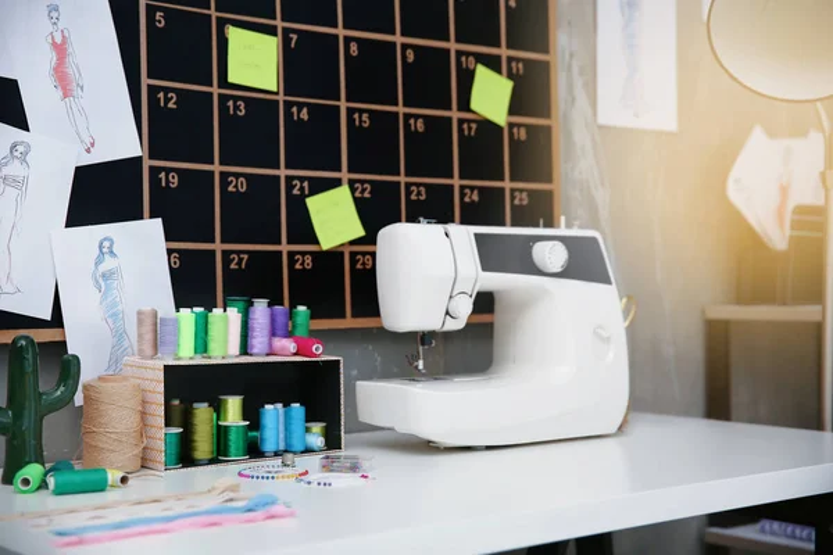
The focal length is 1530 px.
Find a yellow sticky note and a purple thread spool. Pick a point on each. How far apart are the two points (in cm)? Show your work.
Yellow sticky note: at (253, 58), depth ≈ 200.0 cm
Purple thread spool: at (260, 328), depth ≈ 187.5 cm
Offset in the image plane ≈ 35.0 cm
Depth offset = 200.0 − 187.5 = 12.5 cm
Total distance = √(offset in the image plane² + depth offset²) = √(35.0² + 12.5²) = 37.2 cm
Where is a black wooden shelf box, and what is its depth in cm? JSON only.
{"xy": [239, 382], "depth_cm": 199.7}
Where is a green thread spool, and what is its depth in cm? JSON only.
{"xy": [78, 482], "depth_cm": 160.0}
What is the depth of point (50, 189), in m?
1.86
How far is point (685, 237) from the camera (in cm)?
252.4
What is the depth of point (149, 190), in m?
1.92
